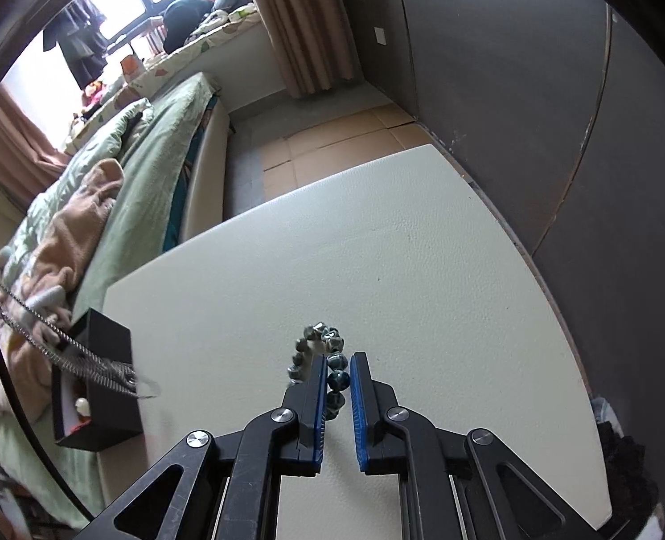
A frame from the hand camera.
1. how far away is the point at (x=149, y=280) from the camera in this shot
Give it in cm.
27 cm
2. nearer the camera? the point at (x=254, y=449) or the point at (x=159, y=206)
The point at (x=254, y=449)
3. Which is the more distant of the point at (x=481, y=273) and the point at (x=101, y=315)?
The point at (x=101, y=315)
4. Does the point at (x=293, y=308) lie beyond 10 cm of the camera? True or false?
True
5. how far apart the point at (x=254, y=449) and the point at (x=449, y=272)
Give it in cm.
16 cm
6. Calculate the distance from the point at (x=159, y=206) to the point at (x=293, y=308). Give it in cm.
49 cm
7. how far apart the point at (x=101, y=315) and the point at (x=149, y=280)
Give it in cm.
8 cm
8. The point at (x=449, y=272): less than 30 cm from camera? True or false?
True
